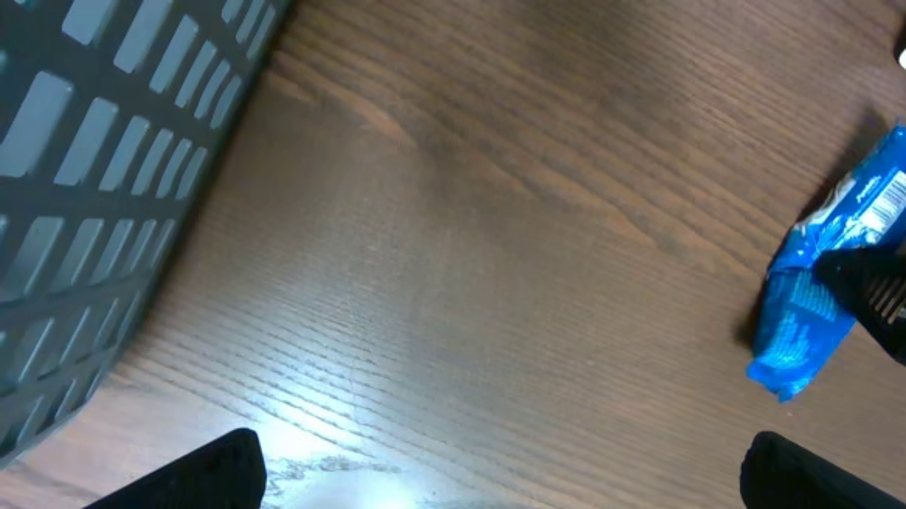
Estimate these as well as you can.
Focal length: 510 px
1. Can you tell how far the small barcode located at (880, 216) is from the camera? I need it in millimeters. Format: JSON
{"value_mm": 305}
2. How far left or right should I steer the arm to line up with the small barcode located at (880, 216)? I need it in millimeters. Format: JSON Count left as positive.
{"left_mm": -234}
